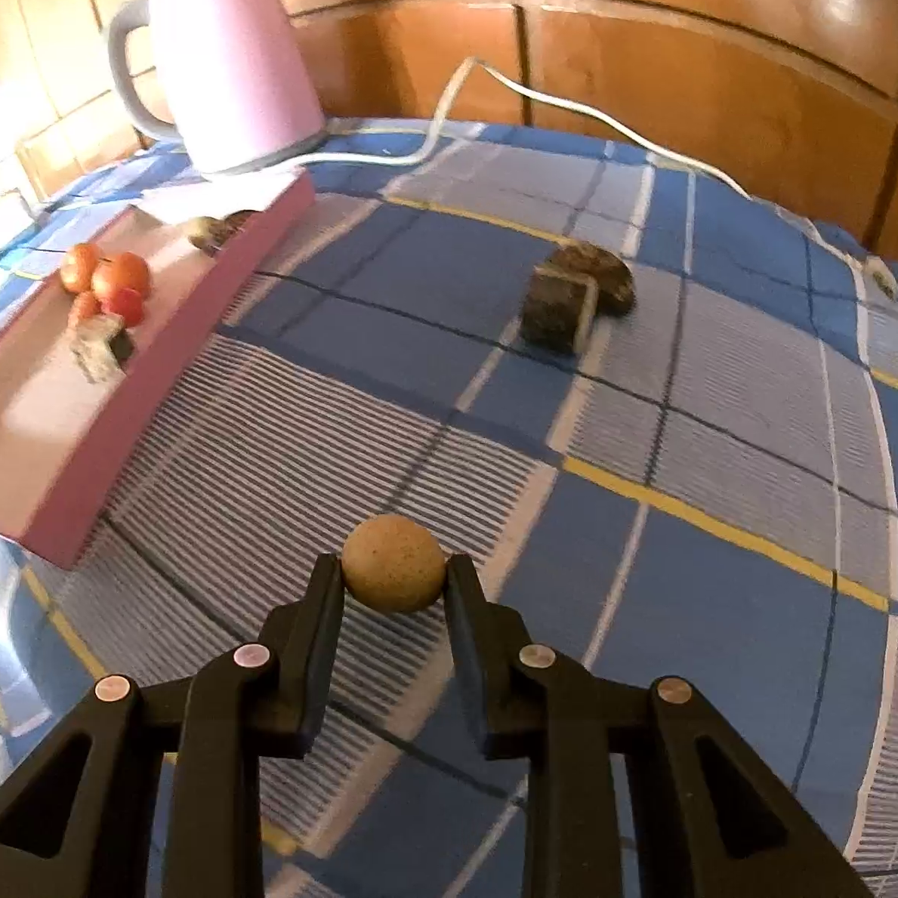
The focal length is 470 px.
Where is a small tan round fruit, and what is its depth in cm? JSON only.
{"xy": [393, 572], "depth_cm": 10.6}
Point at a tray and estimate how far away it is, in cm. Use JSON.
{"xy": [162, 362], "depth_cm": 19.2}
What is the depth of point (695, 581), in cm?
12.6
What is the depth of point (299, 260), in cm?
25.9
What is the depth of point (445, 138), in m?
0.372
